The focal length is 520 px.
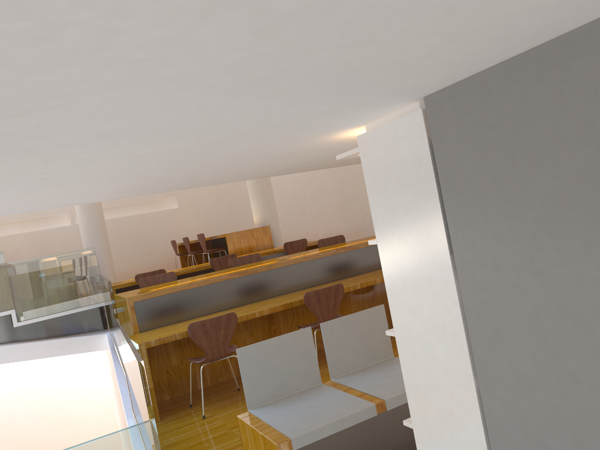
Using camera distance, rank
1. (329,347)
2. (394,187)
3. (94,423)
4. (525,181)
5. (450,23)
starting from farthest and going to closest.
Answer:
(94,423) > (329,347) > (394,187) > (525,181) > (450,23)

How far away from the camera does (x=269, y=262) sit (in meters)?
5.29

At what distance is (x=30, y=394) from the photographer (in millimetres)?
9898

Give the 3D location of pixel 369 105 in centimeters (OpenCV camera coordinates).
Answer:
(19, -33, 145)

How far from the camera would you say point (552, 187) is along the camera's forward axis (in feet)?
3.85

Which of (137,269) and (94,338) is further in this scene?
(137,269)

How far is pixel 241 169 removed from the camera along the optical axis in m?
2.33

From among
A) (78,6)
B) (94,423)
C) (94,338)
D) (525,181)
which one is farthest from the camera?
(94,423)

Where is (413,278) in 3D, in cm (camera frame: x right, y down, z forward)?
(36, 17, 167)

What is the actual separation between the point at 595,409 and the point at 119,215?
430 inches

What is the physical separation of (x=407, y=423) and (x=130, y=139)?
1333 mm

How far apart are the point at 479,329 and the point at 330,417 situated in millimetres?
1207

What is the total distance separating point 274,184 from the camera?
12144 mm

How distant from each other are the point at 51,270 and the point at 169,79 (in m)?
6.80

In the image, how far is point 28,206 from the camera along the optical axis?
219cm

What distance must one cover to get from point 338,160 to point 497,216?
1553mm

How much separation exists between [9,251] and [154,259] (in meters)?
2.72

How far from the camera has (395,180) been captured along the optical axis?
1.66 m

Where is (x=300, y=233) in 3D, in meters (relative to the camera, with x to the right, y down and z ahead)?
(0.02, 0.19, 11.40)

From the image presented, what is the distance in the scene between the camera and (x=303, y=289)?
507 cm

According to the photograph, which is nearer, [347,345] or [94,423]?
[347,345]

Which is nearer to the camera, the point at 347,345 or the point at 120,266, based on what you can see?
the point at 347,345

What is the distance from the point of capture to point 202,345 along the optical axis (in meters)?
3.81
